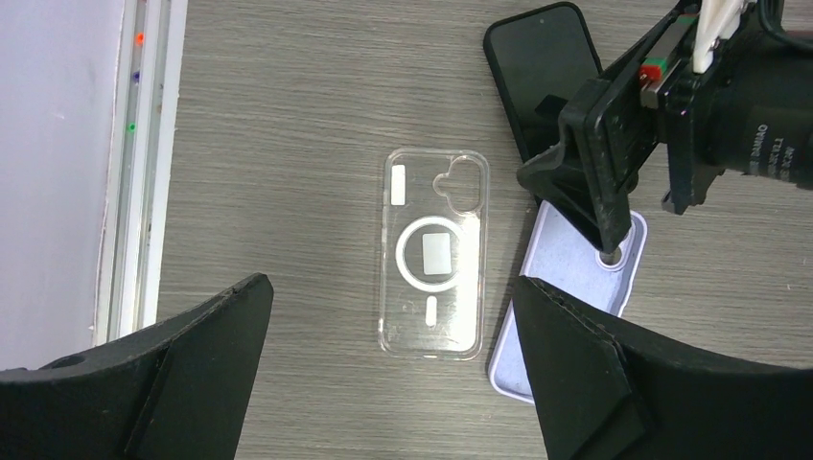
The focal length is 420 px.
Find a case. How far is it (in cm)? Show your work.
Position in the image: (435, 179)
Endpoints: (428, 357), (437, 150)
Apparent size = √((437 - 428)² + (357 - 150)²) = 207 px
Actual size ≈ 15.3 cm
Depth = focal length × actual size / apparent size = 420 × 15.3 / 207 = 31.0 cm
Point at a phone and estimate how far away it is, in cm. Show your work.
Position in the image: (537, 43)
Endpoints: (500, 95), (599, 61)
Apparent size = √((599 - 500)² + (95 - 61)²) = 105 px
Actual size ≈ 7.9 cm
Depth = focal length × actual size / apparent size = 420 × 7.9 / 105 = 31.6 cm
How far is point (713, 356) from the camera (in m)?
0.076
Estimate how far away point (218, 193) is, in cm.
30.8
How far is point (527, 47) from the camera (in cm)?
30.4
